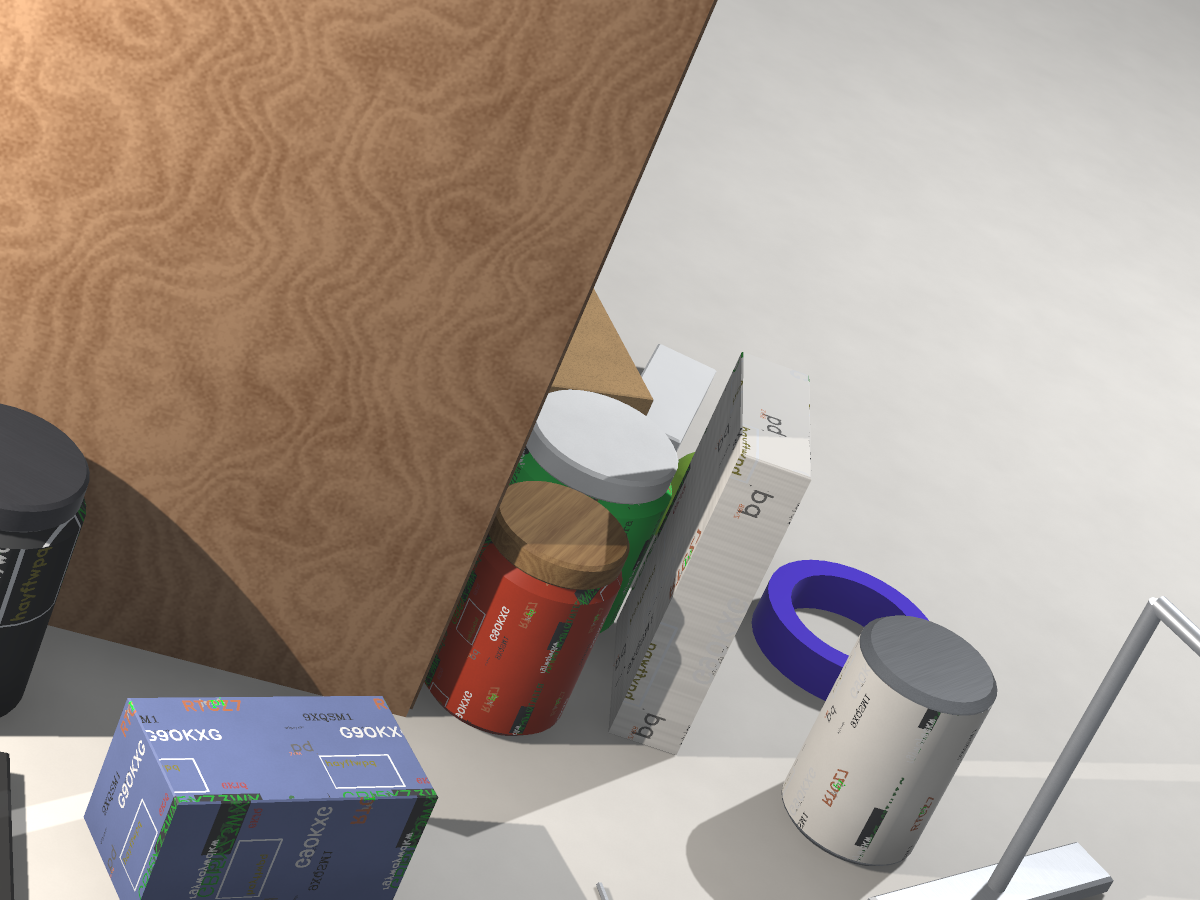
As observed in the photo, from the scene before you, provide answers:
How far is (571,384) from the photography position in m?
1.75

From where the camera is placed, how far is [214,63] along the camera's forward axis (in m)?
1.35

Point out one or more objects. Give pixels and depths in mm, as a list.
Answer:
- can (888, 740): 1544 mm
- box (258, 799): 1343 mm

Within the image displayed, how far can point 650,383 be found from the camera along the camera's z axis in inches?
73.78

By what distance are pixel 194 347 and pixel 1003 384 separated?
2.628ft

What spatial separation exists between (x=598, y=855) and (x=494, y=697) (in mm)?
95

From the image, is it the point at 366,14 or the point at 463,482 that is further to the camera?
the point at 463,482

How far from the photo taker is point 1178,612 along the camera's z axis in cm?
149.4

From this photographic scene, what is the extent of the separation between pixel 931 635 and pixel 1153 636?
35.1cm

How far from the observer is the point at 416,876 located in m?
1.46

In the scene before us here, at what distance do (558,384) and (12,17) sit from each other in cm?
49.2

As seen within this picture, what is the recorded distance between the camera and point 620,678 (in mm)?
1620

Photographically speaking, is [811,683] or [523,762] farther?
[811,683]

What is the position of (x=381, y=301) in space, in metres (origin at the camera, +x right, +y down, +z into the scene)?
(-0.099, -0.067, 1.420)

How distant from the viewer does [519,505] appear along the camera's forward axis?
153.6 cm

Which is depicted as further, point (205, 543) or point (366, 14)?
point (205, 543)

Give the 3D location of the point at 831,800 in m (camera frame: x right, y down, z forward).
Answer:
(0.115, 0.175, 1.571)

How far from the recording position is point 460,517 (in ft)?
4.88
